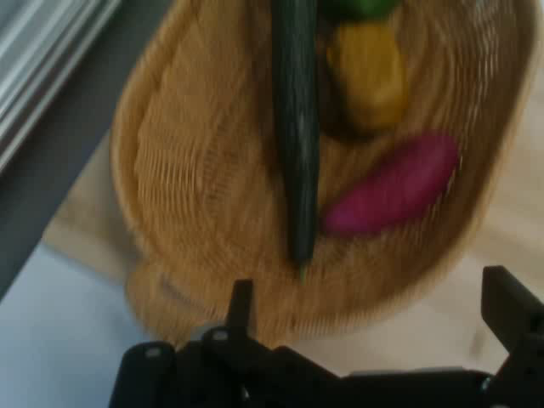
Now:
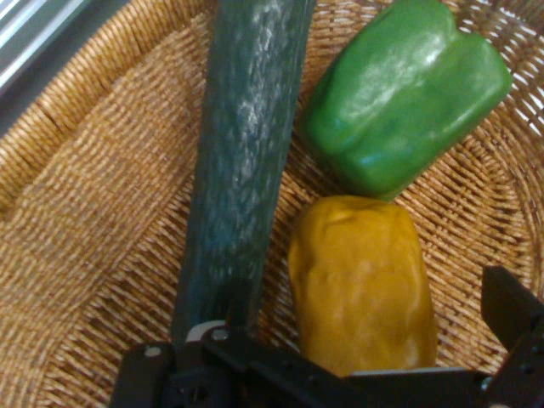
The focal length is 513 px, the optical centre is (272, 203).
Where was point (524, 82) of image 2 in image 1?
out of view
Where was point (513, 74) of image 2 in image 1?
out of view
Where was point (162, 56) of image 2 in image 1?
out of view
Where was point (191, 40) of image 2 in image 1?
out of view
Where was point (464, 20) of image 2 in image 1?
out of view
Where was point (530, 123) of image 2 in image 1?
out of view
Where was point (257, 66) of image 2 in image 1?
out of view
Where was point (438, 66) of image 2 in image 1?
out of view
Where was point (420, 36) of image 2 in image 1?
out of view
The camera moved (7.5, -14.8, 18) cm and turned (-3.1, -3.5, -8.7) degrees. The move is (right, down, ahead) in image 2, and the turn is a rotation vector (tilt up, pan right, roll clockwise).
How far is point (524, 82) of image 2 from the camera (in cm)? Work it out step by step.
In image 1: out of view, so can't triangulate
Estimated depth ≈ 24.6 cm
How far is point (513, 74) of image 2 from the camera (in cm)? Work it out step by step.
In image 1: out of view, so can't triangulate
Estimated depth ≈ 24.6 cm
